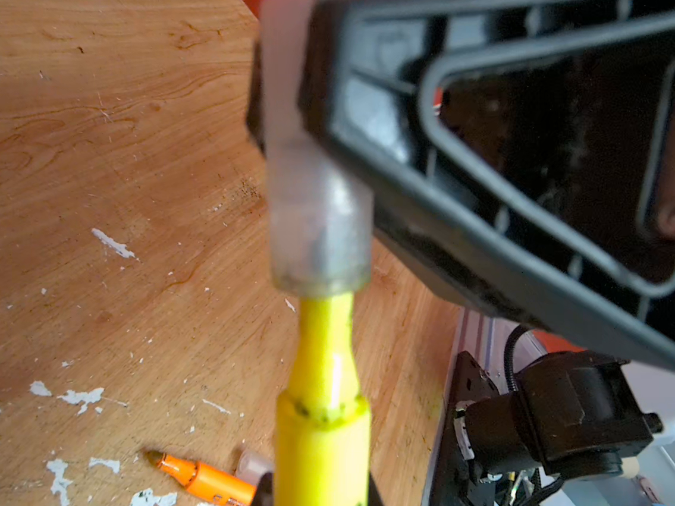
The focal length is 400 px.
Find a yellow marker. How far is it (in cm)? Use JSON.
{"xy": [323, 408], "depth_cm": 5.7}
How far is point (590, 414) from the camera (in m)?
0.301
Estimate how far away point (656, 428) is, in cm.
28.6
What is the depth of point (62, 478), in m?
0.187
